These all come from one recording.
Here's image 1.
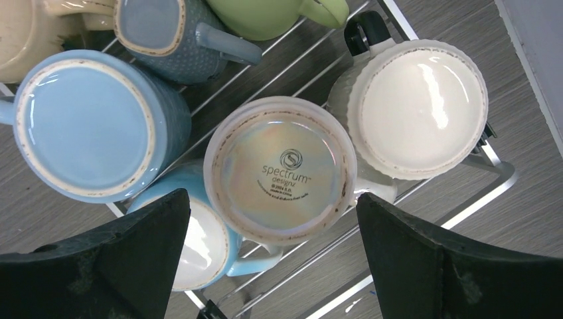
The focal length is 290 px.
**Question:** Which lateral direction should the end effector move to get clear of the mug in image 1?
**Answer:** right

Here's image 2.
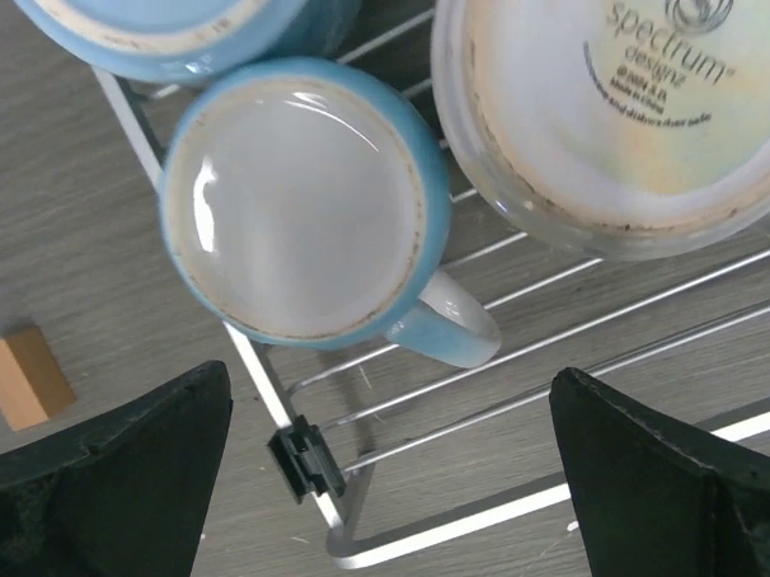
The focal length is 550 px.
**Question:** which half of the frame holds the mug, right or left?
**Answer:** right

